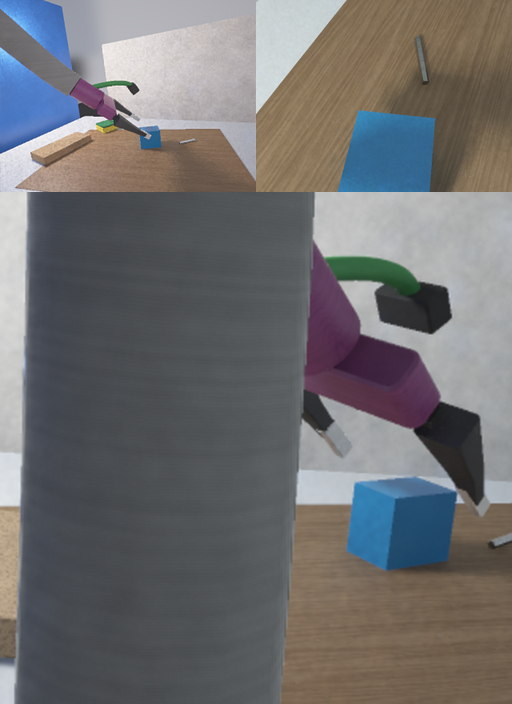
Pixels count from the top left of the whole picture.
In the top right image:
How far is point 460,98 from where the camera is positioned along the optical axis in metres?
0.183

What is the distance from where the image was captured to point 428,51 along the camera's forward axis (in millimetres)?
211

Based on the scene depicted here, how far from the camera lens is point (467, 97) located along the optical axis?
183mm

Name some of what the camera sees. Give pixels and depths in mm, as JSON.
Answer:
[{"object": "block", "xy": [386, 179], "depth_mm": 109}]

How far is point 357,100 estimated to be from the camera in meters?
0.193

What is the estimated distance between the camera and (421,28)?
22.6cm

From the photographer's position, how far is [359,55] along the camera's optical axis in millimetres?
217

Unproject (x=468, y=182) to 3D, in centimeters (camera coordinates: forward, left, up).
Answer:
(15.1, -5.5, -5.6)

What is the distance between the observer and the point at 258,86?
213mm

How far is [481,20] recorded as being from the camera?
22.4cm

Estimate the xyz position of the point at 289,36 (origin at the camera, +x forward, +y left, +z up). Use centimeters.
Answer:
(24.1, 9.2, 5.8)
